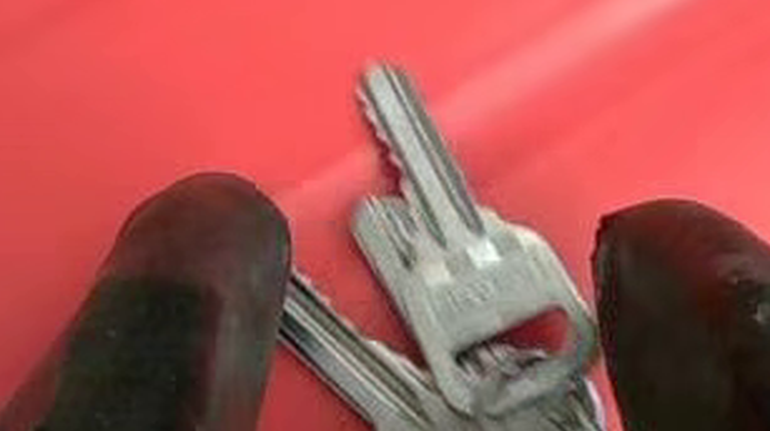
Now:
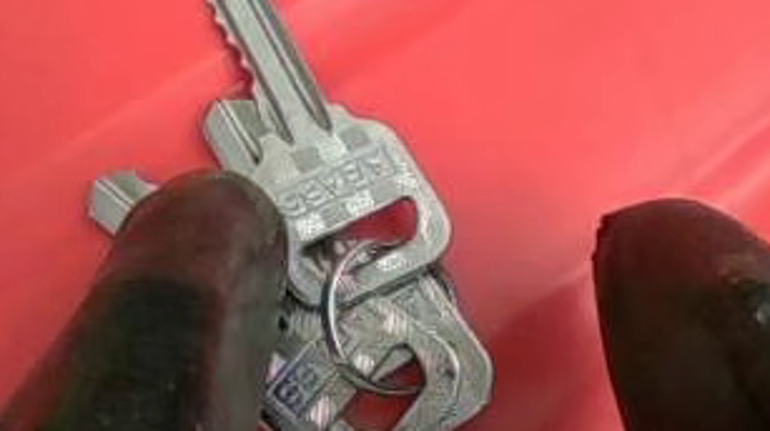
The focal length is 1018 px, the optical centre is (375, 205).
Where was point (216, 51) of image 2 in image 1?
[366, 147]
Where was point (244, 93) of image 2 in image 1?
[394, 192]
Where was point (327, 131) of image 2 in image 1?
[478, 235]
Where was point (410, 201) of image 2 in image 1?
[560, 311]
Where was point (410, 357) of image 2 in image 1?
out of view
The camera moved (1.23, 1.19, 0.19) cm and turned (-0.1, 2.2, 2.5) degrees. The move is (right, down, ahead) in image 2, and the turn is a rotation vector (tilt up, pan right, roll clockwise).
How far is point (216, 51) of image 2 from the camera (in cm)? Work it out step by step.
Same point in image 1: (366, 147)
Lens distortion: small
Without the rotation = (366, 147) rotated by (0.1, -2.2, -2.5) degrees = (324, 146)
Disparity in x = 324 - 216 = 108 px
Pixels from centre = 324 - 375 = -51 px
Depth = (focal length * move right - pixels from centre * move ahead) / disparity = (1018 * 1.23 - (-51) * 0.19) / 108 = (1252.14 - (-9.69)) / 108 = 1261.83 / 108 = 11.7 cm
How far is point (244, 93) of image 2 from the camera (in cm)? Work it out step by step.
Same point in image 1: (394, 192)
Lens distortion: small
Without the rotation = (394, 192) rotated by (0.1, -2.2, -2.5) degrees = (354, 190)
Disparity in x = 354 - 244 = 110 px
Pixels from centre = 354 - 375 = -21 px
Depth = (focal length * move right - pixels from centre * move ahead) / disparity = (1018 * 1.23 - (-21) * 0.19) / 110 = (1252.14 - (-3.99)) / 110 = 1256.13 / 110 = 11.4 cm
